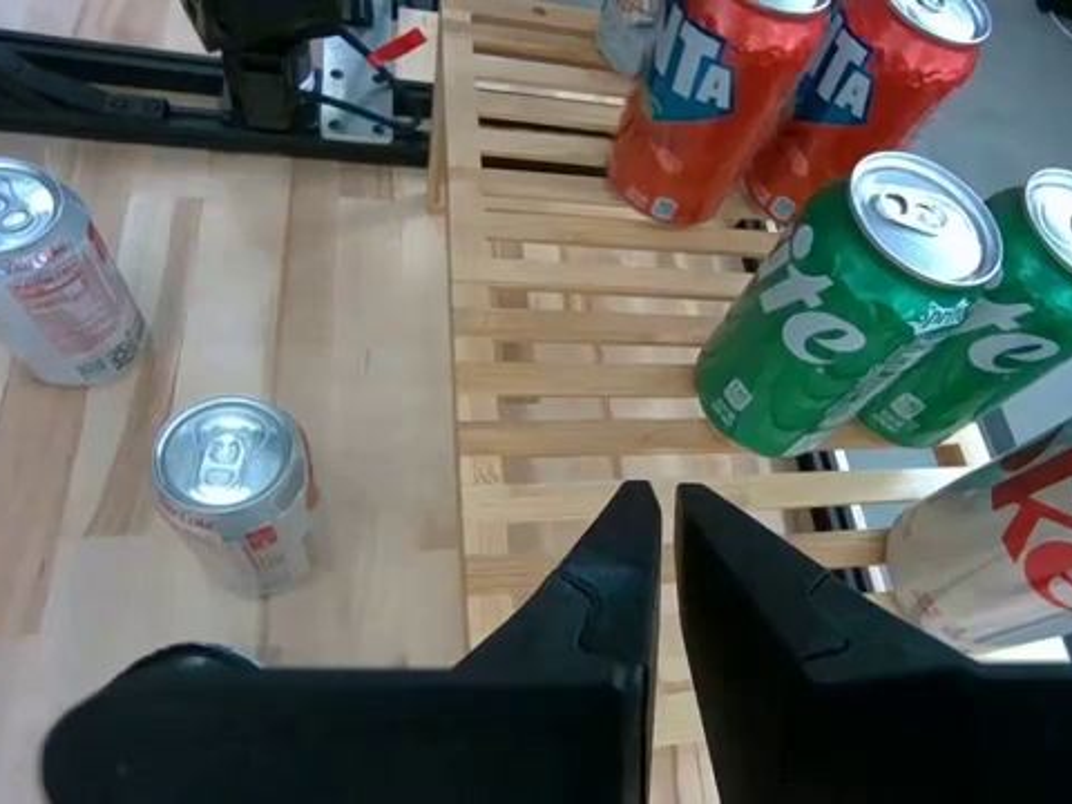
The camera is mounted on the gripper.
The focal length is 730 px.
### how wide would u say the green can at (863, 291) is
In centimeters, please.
About 5.8 centimeters

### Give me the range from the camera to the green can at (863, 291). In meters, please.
About 0.220 meters

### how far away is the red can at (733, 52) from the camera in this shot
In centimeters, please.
About 27.2 centimeters

